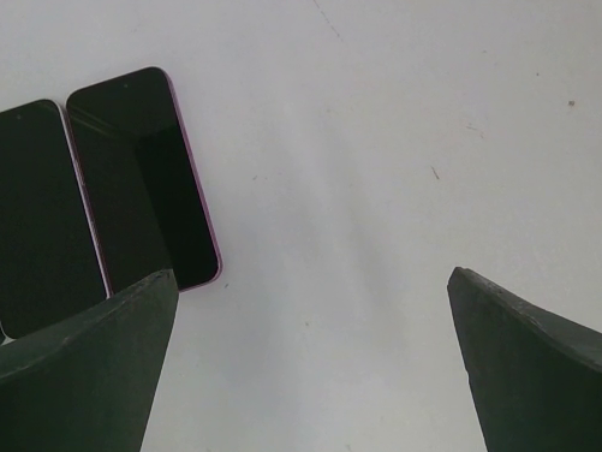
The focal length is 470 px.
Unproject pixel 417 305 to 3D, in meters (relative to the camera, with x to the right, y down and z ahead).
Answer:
(0.074, 0.051, 0.296)

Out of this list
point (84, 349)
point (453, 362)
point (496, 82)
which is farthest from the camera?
point (496, 82)

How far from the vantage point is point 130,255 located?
0.306m

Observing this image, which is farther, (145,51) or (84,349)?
(145,51)

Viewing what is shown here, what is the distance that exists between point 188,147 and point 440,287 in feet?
0.618

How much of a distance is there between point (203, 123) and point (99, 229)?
9.7cm

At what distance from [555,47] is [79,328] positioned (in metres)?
0.339

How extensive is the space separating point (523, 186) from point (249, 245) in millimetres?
183

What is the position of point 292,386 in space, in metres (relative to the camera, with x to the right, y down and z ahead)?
(-0.005, 0.100, 0.293)

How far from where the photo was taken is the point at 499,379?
11.0cm

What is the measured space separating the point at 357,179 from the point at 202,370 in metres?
0.157

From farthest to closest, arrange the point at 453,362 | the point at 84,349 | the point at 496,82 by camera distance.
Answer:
the point at 496,82 > the point at 453,362 > the point at 84,349

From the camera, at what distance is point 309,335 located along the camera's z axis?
0.973ft

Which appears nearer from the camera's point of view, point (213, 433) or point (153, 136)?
point (213, 433)

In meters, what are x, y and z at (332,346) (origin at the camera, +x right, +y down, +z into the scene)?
(0.020, 0.076, 0.295)

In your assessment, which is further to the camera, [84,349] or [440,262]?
[440,262]

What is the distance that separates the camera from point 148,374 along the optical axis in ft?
0.419

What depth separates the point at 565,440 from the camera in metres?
0.081

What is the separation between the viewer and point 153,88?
1.044ft

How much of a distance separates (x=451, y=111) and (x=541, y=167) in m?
0.070

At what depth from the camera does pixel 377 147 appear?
1.016ft

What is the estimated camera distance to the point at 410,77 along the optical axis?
314mm

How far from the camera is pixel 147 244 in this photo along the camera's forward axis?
1.005 feet
